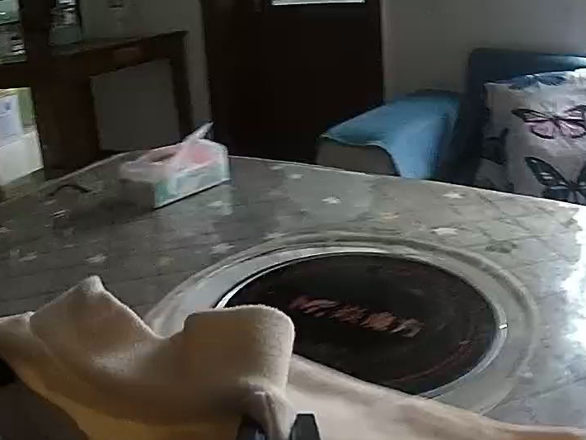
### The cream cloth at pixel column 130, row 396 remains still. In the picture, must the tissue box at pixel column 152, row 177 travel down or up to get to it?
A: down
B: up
A

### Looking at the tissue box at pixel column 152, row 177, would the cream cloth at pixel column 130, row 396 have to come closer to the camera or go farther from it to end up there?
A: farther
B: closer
A

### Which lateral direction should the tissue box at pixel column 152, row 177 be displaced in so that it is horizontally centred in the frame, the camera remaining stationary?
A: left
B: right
B

